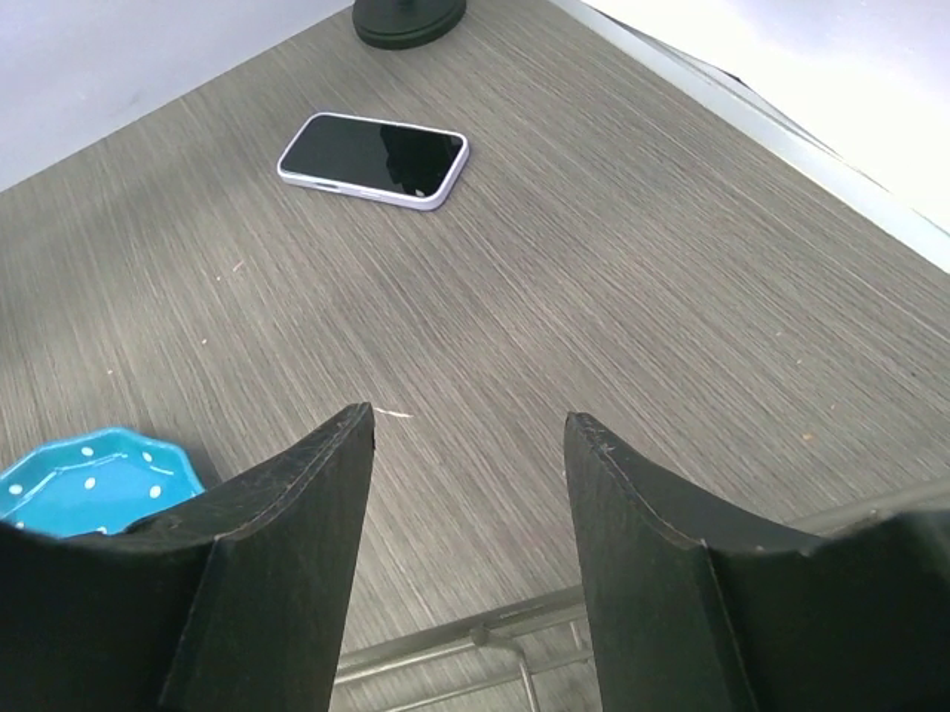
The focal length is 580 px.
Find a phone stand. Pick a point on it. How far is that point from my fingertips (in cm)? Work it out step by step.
Where the fingertips would meet: pixel (466, 425), depth ≈ 14.9 cm
Phone stand: pixel (383, 22), depth ≈ 54.4 cm
Forward = object depth - fingertip depth = 54.4 - 14.9 = 39.5 cm
Right of the fingertips ≈ -8.6 cm
Down from the fingertips ≈ -33.2 cm
Total distance = √(forward² + right² + down²) = √(39.5² + (-8.6)² + (-33.2)²) = 52.3 cm
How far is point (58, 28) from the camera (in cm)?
53.8
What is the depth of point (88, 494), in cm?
36.2
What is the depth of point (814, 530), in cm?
29.7
